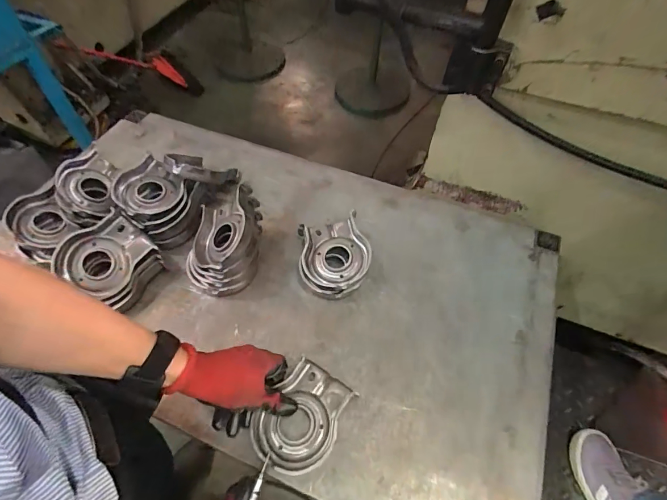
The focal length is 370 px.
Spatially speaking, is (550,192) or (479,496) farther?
(550,192)

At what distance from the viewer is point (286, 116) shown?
95.91 inches

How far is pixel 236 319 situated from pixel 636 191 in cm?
65.8

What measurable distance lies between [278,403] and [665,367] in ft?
3.278

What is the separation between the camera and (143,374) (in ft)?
1.129

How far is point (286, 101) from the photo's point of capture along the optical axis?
2333 millimetres

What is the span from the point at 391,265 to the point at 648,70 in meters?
0.403

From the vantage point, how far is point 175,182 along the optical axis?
0.620m

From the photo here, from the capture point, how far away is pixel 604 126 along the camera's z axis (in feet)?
1.799

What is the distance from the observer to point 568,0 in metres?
0.409

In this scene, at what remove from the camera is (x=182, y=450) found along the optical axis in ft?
3.285

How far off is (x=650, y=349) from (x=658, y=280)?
284 mm

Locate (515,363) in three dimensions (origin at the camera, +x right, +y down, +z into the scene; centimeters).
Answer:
(25.3, 15.7, 51.3)

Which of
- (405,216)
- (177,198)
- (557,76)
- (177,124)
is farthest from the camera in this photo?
(177,124)

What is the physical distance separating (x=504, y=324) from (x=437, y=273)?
0.402ft

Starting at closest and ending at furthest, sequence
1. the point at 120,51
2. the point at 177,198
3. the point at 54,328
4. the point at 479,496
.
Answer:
1. the point at 54,328
2. the point at 479,496
3. the point at 177,198
4. the point at 120,51

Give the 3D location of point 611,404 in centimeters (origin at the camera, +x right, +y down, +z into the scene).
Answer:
(70.8, 39.4, 94.3)

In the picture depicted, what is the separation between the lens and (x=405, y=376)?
0.503 metres

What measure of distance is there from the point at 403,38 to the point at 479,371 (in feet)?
1.617

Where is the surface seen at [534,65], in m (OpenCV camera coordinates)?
(0.264, -0.242, 0.485)

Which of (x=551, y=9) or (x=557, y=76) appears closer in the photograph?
(x=551, y=9)

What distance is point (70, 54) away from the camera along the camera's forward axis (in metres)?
1.805

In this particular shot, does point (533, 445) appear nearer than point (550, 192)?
Yes
